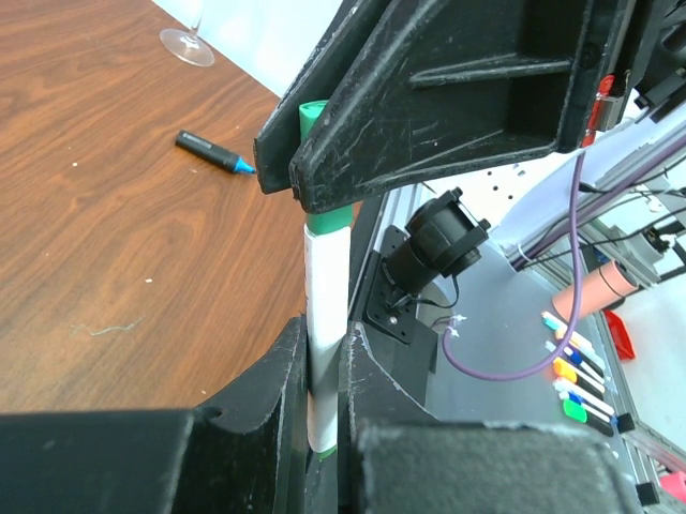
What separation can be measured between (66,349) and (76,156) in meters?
0.201

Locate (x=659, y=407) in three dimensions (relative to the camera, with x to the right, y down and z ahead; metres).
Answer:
(1.609, 0.764, 2.144)

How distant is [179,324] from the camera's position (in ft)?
1.185

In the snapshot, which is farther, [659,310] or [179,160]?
[659,310]

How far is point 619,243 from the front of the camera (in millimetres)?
1234

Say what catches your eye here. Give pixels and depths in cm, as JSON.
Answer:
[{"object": "white pen", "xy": [325, 289], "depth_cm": 11.6}]

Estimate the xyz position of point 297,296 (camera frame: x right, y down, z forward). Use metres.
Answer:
(-0.057, 0.039, 0.459)

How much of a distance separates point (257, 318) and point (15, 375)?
191 millimetres

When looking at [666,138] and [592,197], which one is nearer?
[666,138]

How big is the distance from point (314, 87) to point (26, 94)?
0.455 m

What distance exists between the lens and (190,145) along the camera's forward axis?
1.595ft

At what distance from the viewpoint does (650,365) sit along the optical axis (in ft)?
7.631

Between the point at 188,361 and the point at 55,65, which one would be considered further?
the point at 55,65

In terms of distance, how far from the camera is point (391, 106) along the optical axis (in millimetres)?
92

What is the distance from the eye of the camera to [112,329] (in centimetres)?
32.7

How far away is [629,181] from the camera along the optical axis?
669 mm

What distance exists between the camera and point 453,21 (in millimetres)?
92

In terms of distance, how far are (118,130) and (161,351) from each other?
26.3 centimetres
